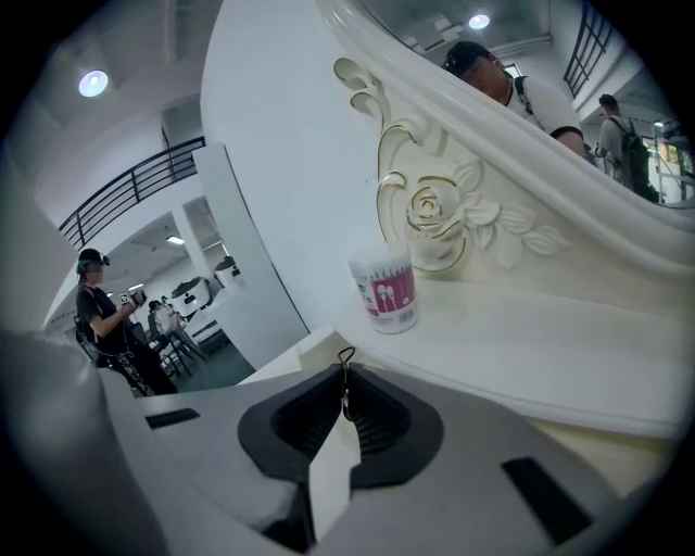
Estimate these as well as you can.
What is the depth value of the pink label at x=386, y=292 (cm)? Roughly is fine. 13 cm.
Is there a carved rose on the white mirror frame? Yes, there is.
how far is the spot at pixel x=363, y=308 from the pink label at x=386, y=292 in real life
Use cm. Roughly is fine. 8 cm.
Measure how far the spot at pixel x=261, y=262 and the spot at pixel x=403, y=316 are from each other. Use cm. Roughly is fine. 130 cm.
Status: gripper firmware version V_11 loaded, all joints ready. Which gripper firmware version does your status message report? The gripper firmware version is V_11.
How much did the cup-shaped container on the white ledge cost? Can't tell from the photo.
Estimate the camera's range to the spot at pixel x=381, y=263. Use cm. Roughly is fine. 13 cm.
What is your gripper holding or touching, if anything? A small metal wire loop.
